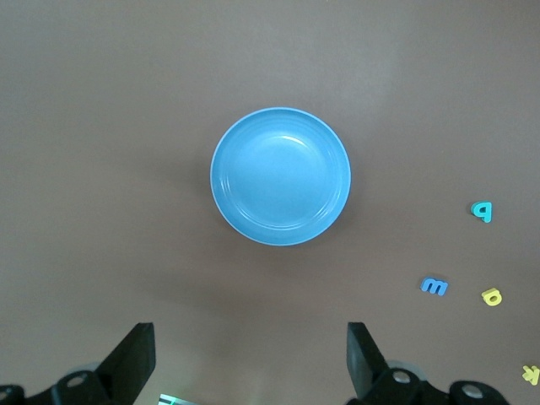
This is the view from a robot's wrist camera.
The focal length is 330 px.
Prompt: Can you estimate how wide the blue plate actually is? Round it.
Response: 20 centimetres

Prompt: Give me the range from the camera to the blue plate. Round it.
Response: 47 centimetres

